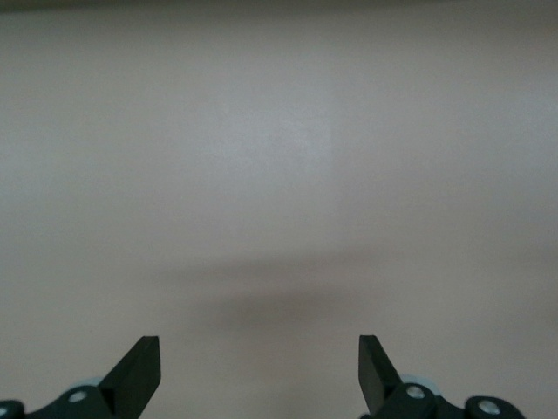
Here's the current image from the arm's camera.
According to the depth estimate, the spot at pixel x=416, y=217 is 60.8cm from the camera.
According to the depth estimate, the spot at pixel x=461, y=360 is 63.1cm from the camera.
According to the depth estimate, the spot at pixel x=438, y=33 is 58.3cm from the camera.
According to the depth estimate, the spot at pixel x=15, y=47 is 56.2cm from the camera.
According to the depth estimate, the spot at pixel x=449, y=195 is 60.6cm from the camera.
